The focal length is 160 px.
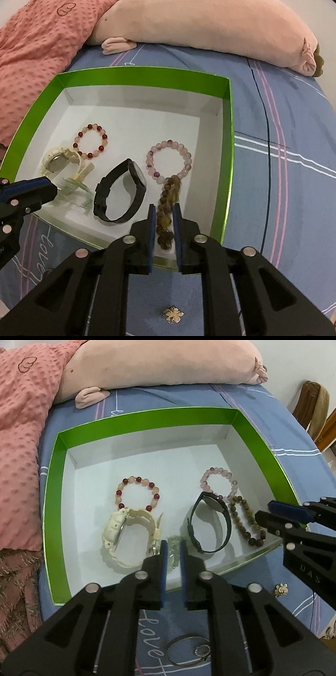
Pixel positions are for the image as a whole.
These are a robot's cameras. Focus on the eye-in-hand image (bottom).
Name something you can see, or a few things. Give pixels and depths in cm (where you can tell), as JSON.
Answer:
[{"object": "green box", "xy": [146, 417], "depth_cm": 18.5}, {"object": "cream watch", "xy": [123, 534]}]

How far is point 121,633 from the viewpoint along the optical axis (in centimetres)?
4.0

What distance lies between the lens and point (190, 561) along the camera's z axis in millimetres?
92

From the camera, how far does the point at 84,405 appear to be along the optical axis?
0.27m

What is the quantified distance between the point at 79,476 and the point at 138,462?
0.308ft

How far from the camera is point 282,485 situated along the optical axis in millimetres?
159

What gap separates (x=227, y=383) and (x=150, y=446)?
0.37 meters

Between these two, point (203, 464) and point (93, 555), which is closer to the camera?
point (93, 555)

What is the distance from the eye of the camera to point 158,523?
18.5 centimetres

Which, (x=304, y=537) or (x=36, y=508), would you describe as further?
(x=36, y=508)

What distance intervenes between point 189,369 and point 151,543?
1.281 ft

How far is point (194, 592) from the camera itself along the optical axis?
6.7cm

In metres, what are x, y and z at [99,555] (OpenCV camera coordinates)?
(-0.085, 0.059, 0.176)

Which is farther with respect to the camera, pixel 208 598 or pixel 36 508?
pixel 36 508

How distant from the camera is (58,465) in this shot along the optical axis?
0.16 meters

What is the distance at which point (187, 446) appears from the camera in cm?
24.5

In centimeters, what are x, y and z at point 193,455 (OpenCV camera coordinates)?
(4.0, -8.2, 24.0)

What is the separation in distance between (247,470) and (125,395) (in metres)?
0.31
